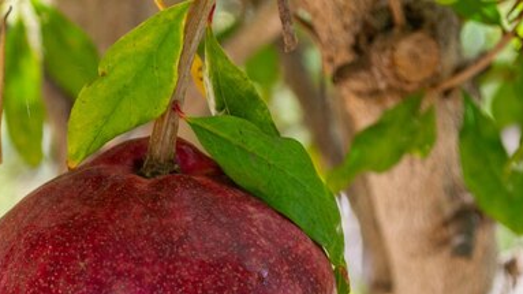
* **the sunlit leaf near column 277, row 181 distance to camera:** 43.9 cm.
* **the twig near column 474, row 66 camera depth:** 54.3 cm.
* **depth at point column 145, row 197:** 42.8 cm.
* **point column 141, row 166 z distance from camera:** 45.5 cm.
* **range to point column 225, row 82:** 45.9 cm.
* **the sunlit leaf near column 277, row 181 / the twig near column 474, row 66 distance:** 13.4 cm.
